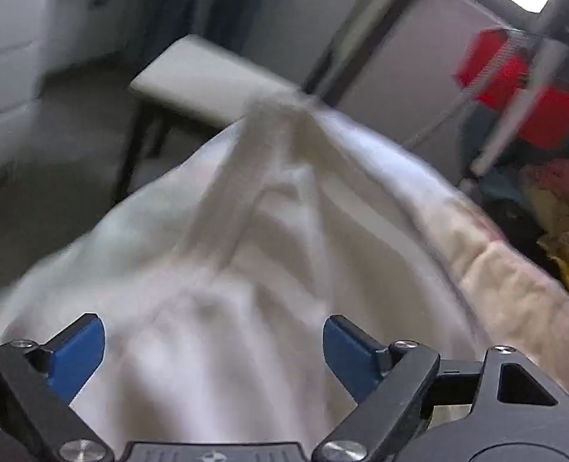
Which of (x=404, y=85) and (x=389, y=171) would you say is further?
(x=404, y=85)

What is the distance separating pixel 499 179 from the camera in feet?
4.030

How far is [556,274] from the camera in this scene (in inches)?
41.12

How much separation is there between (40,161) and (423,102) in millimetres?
1339

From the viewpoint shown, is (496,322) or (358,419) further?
(496,322)

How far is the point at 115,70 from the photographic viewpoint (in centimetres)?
176.6

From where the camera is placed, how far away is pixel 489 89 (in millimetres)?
1041

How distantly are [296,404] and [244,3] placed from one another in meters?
1.631

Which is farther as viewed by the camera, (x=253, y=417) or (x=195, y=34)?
(x=195, y=34)

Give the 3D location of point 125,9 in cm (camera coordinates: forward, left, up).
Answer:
(162.0, 63.4, 92.3)

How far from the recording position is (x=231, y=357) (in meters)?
0.279

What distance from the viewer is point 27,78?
0.911m

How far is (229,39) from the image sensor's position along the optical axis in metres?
1.665

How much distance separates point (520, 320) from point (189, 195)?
15.33 inches

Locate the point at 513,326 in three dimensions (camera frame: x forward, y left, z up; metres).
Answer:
(0.448, -0.259, -0.107)

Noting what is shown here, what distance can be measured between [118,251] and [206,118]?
0.712 meters

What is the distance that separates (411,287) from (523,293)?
26.0 centimetres

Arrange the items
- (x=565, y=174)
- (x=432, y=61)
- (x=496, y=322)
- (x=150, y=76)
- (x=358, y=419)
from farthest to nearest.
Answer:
(x=432, y=61) → (x=565, y=174) → (x=150, y=76) → (x=496, y=322) → (x=358, y=419)

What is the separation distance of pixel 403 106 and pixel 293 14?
21.89 inches

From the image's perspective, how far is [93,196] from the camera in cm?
123.9

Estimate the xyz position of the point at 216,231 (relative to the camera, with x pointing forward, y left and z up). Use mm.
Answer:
(337, 51, 0)

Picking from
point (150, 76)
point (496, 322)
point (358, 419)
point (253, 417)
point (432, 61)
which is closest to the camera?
point (358, 419)

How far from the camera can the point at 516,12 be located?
1.294 meters
